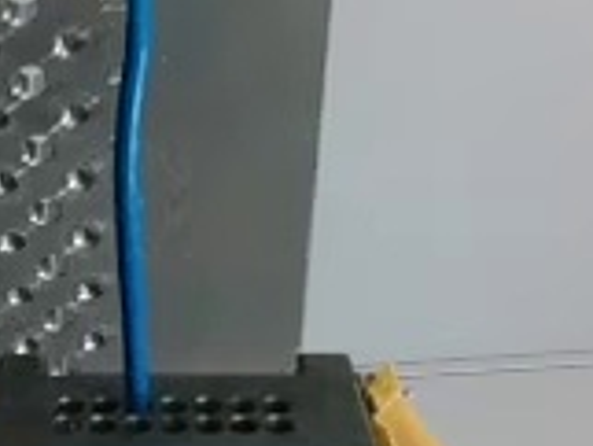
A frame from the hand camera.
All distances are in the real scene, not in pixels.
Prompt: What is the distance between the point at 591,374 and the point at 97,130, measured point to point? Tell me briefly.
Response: Straight line: 1.161 m.

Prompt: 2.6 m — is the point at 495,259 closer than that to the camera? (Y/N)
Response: Y

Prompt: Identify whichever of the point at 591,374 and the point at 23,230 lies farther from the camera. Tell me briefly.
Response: The point at 591,374 lies farther out.

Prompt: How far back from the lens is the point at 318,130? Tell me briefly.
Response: It's roughly 0.286 m from the lens.

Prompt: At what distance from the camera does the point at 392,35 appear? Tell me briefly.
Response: Roughly 0.949 m from the viewpoint.

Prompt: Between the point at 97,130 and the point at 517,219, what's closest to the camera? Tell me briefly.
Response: That's the point at 97,130.

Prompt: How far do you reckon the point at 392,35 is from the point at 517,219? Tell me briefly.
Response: That's roughly 0.282 m.

